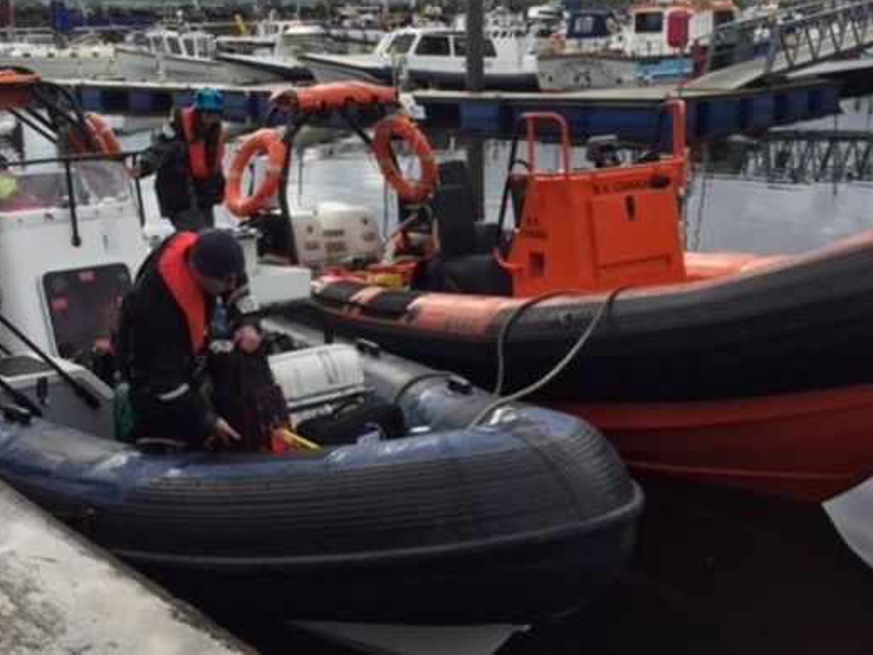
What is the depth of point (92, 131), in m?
6.746
